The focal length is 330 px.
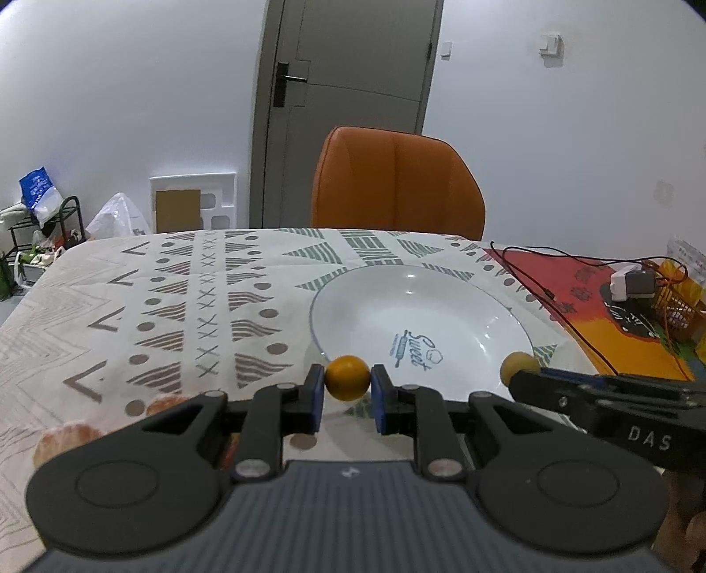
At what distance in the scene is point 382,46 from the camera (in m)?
1.311

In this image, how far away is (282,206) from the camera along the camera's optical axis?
1667mm

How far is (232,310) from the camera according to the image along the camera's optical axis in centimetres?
30.9

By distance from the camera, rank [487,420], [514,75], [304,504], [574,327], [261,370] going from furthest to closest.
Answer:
1. [514,75]
2. [574,327]
3. [261,370]
4. [487,420]
5. [304,504]

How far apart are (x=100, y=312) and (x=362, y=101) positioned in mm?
1591

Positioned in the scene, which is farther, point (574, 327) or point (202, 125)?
point (202, 125)

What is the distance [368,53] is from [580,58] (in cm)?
105.4

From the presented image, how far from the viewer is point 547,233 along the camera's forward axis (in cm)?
92.9

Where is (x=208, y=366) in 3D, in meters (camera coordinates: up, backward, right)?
(-0.058, -0.243, -0.114)

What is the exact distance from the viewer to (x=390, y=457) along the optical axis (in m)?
0.205

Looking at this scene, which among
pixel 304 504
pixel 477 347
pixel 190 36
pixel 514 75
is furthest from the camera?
pixel 190 36

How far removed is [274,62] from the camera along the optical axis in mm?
1245

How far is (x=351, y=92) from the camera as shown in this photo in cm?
142.5

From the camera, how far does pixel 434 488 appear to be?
53 millimetres

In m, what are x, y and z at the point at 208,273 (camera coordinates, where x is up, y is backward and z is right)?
(0.026, -0.368, -0.168)

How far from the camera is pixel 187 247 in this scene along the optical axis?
415 millimetres

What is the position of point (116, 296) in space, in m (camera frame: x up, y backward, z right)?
(-0.003, -0.301, -0.261)

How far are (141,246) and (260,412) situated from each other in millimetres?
435

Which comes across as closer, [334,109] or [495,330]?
[495,330]

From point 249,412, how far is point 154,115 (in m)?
1.717

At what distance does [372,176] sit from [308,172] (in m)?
0.984

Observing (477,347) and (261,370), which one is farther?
(477,347)

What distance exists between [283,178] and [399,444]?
1590 mm
